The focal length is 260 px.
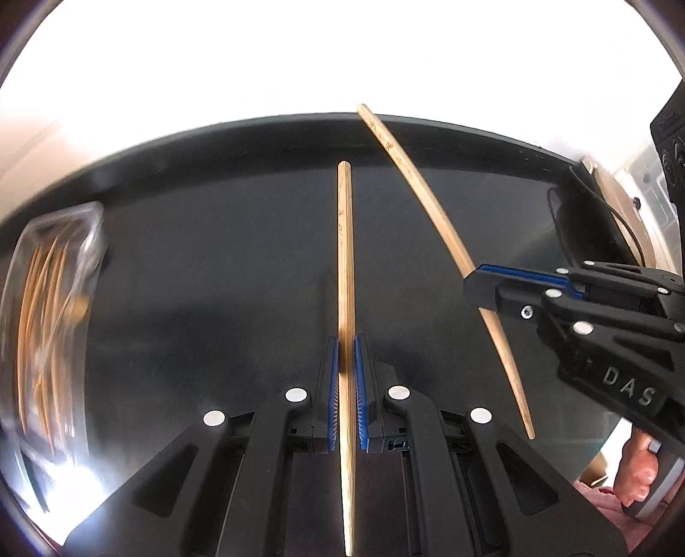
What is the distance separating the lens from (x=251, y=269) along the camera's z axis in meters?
0.219

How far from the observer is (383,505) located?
0.159m

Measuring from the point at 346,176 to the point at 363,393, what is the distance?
13.7 cm

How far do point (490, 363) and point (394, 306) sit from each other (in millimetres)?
115

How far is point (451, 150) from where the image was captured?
1.080ft

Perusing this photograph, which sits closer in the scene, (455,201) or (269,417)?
(269,417)

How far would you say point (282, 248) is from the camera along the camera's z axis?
0.231m

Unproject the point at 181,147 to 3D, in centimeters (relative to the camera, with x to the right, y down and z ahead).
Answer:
(-17.8, -14.8, 22.3)

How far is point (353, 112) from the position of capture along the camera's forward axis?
25.8 centimetres

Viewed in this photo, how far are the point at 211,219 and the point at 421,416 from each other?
0.242 meters

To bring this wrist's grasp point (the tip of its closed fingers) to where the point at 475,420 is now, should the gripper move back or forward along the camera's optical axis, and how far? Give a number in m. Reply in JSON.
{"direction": "back", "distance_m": 0.066}

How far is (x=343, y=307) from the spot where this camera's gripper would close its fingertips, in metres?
0.023

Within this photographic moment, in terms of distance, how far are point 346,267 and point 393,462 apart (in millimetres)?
164

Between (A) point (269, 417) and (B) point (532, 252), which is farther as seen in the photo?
(B) point (532, 252)

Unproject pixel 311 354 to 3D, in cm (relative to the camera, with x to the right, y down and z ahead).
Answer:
(-2.4, 5.7, 20.2)

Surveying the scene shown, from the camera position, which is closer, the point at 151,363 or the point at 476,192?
the point at 151,363

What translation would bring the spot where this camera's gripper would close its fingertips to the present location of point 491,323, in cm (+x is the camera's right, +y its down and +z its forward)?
(8.6, -1.1, 0.3)

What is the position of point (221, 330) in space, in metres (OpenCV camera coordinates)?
(-0.099, 0.040, 0.198)

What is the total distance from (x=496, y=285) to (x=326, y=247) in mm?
155

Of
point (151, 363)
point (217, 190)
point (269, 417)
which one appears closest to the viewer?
point (269, 417)

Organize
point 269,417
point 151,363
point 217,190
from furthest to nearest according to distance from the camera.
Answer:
point 217,190
point 151,363
point 269,417

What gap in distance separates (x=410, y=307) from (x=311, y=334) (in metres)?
0.090

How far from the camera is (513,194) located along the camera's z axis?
333 mm

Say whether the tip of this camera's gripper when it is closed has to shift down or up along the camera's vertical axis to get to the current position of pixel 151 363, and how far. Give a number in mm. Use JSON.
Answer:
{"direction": "down", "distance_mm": 34}

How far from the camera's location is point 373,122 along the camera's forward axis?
0.515ft

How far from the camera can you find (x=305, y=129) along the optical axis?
25.4cm

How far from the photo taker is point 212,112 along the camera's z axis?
0.210 m
